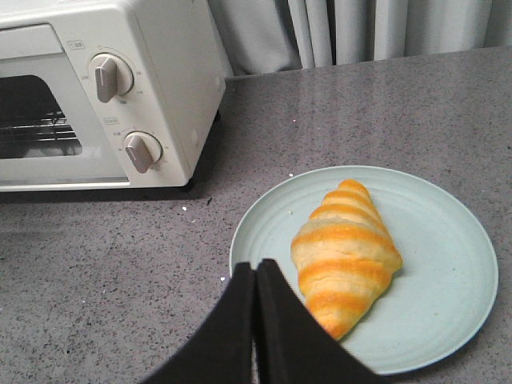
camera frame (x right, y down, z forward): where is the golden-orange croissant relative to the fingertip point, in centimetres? 6.3, 2.1, 16.9
